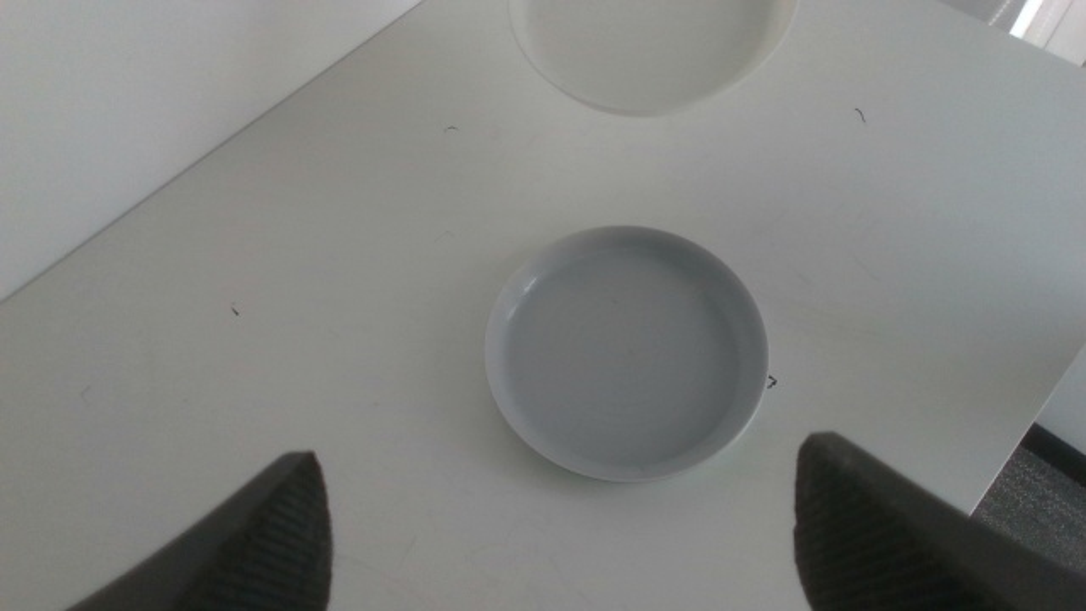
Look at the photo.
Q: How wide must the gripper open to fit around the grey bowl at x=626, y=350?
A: 18.0 cm
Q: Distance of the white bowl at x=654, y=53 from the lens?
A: 52.5 cm
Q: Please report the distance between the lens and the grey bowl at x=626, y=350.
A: 52.3 cm
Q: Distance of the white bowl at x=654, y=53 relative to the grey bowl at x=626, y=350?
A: 20.3 cm
